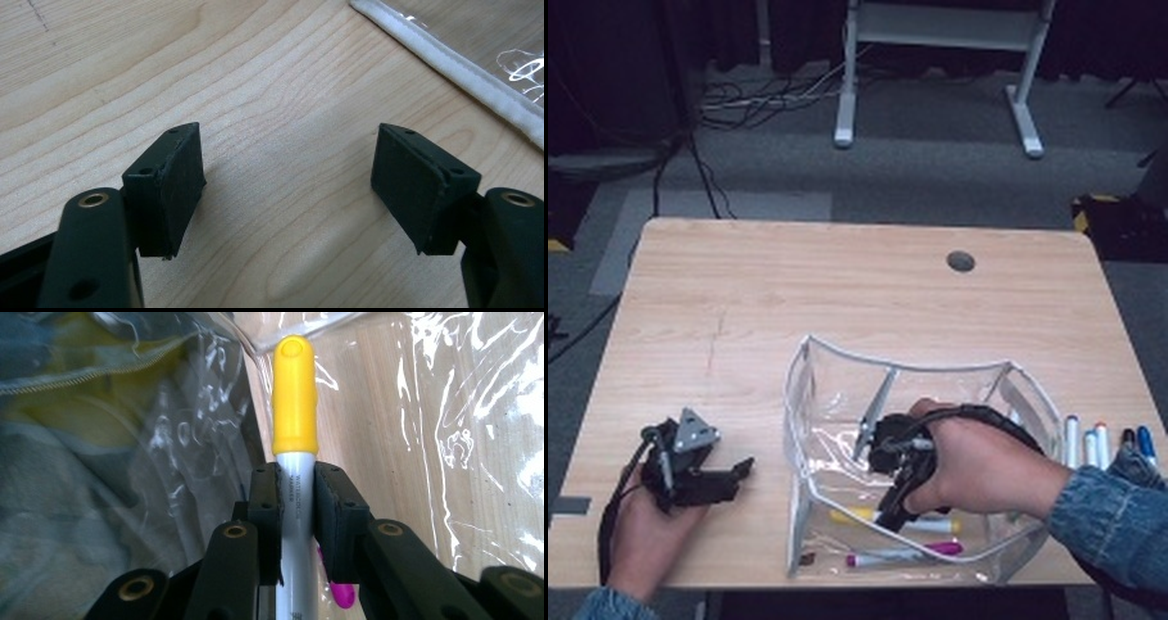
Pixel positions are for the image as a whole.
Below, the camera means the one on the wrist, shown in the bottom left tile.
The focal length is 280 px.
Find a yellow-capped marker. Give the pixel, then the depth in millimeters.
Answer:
[295, 408], 109 millimeters

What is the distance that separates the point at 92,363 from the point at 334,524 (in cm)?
27.8

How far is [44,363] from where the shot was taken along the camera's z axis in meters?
0.229

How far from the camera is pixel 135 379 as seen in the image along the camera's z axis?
0.842 ft

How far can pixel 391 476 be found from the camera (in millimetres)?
189

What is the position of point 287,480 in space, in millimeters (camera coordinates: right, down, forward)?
(6, 5, 104)

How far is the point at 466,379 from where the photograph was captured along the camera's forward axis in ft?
0.563

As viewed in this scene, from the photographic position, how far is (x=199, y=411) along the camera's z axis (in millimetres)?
250

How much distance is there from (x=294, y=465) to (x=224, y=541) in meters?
0.046

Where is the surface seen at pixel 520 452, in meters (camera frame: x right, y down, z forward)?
(0.151, -0.009, 0.168)

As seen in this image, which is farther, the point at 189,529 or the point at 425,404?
the point at 189,529

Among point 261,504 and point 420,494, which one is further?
point 420,494

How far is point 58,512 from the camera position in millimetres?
200

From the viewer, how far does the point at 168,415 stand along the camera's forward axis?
25.4 centimetres

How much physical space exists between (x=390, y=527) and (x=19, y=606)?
0.788 ft

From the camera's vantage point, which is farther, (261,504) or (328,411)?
(328,411)

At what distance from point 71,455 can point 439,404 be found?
0.873 feet

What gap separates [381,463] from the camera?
0.624ft
